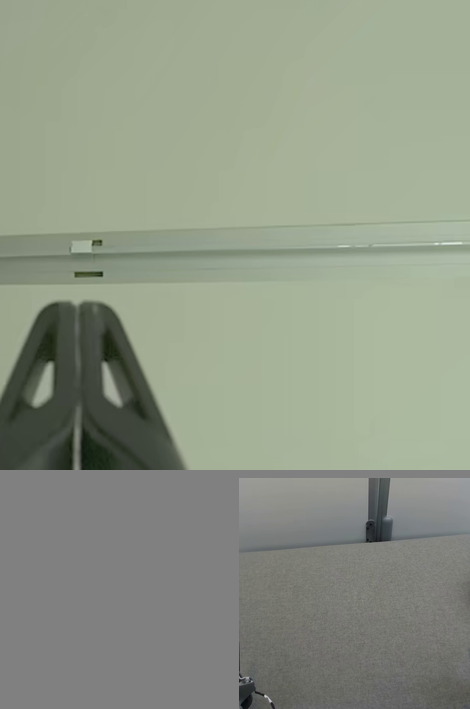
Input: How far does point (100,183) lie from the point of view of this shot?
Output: About 71.3cm.
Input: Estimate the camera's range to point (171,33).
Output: About 66.0cm.
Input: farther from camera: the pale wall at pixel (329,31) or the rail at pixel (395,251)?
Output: The rail.
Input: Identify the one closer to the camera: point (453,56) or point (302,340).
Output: Point (453,56).
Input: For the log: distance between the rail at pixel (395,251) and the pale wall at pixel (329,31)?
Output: About 26.1cm.
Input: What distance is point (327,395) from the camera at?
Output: About 88.3cm.
